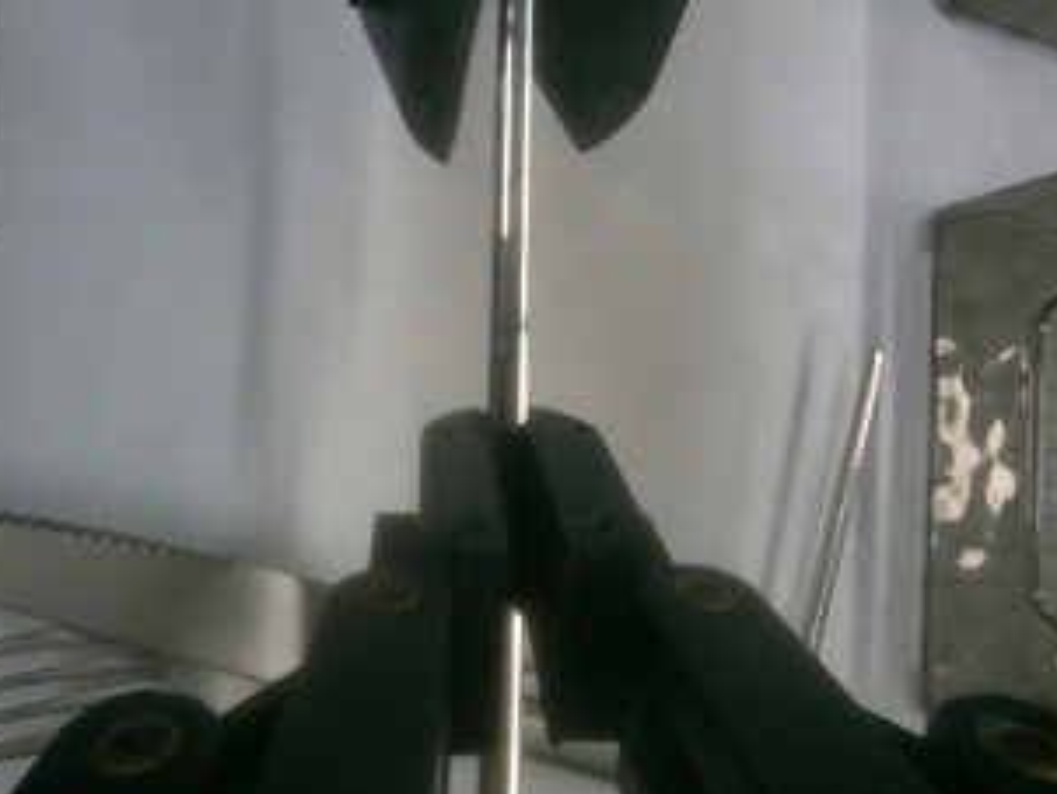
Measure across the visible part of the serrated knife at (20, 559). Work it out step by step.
Real size ≈ 1.5 cm
Opposite edges: (7, 608), (31, 520)
Apparent size = √((31 − 7)² + (608 − 520)²) = 91 px
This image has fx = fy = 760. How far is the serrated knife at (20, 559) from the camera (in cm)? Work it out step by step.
Depth = focal length × real size ÷ apparent size = 760 × 1.5 ÷ 91 = 12.5 cm
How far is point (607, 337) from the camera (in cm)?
18.3
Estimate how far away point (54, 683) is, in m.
0.14
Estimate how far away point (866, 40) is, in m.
0.22
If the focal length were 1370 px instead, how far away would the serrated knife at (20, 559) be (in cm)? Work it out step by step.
Depth = focal length × real size ÷ apparent size = 1370 × 1.5 ÷ 91 = 22.6 cm
